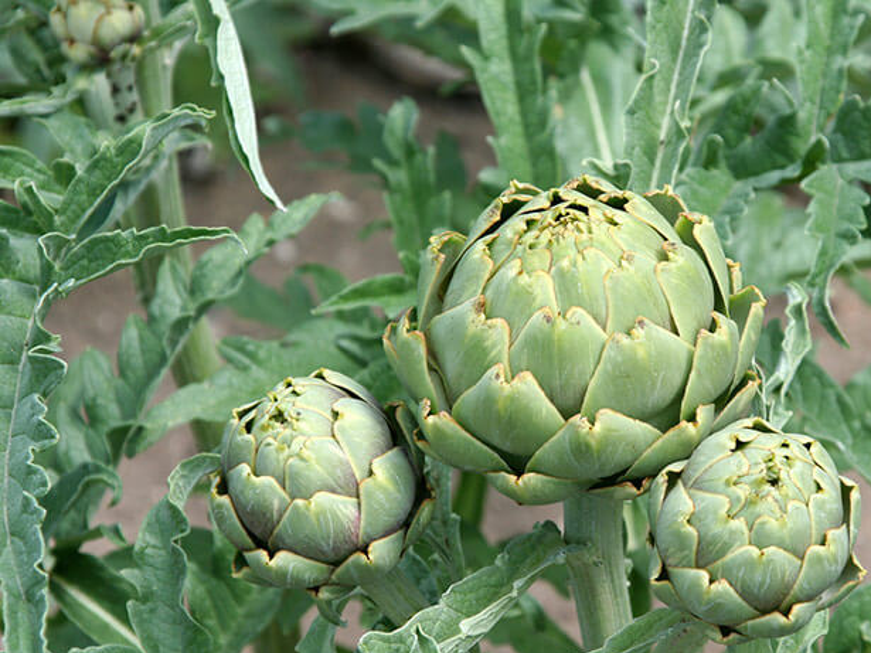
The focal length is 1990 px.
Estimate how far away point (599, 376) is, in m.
0.56
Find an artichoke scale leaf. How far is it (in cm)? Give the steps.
Pixel: (594, 446)
Endpoints: (527, 465), (656, 429)
Size in pixels = sqrt((656 - 527)**2 + (465 - 429)**2) = 134 px
Real size ~ 3.8 cm
Depth = focal length * real size / size in pixels = 1990 * 3.8 / 134 = 56.4 cm
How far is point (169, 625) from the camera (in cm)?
64.8
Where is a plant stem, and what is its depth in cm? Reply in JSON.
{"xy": [601, 604], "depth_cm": 63.9}
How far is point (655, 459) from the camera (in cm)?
57.5
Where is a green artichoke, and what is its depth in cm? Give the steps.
Pixel: (577, 340)
Endpoints: (404, 383), (761, 298)
Size in pixels = sqrt((761 - 404)**2 + (383 - 298)**2) = 367 px
Real size ~ 10.6 cm
Depth = focal length * real size / size in pixels = 1990 * 10.6 / 367 = 57.5 cm
